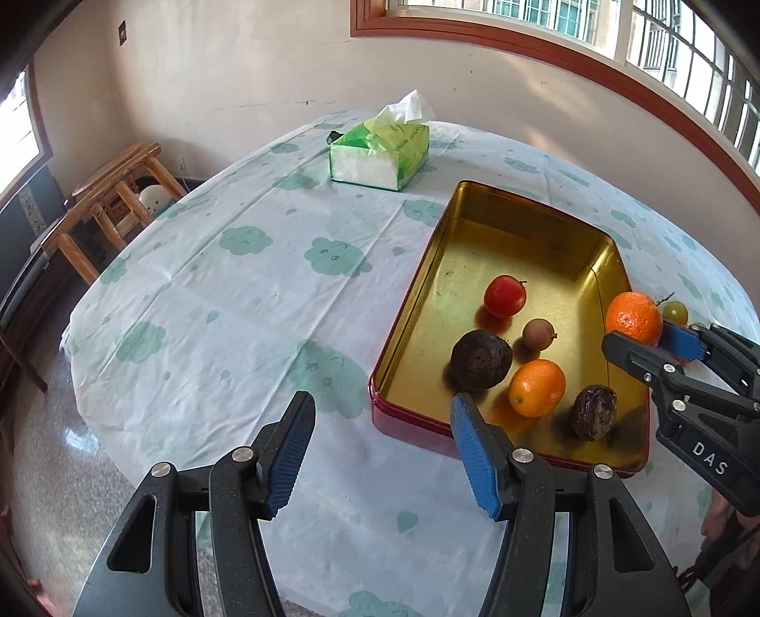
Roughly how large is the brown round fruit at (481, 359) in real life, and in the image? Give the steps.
True span ≈ 3.8 cm
Opposite edges: (481, 329), (481, 390)
Apparent span = 390 − 329 = 61 px
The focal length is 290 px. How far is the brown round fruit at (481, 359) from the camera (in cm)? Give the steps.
Depth = focal length × true span / apparent span = 290 × 3.8 / 61 = 18.1 cm
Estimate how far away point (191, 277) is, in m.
0.242
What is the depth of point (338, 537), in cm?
13.0
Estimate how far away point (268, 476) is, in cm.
6.8
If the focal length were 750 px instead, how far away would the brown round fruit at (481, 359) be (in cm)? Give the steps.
Depth = focal length × true span / apparent span = 750 × 3.8 / 61 = 46.7 cm
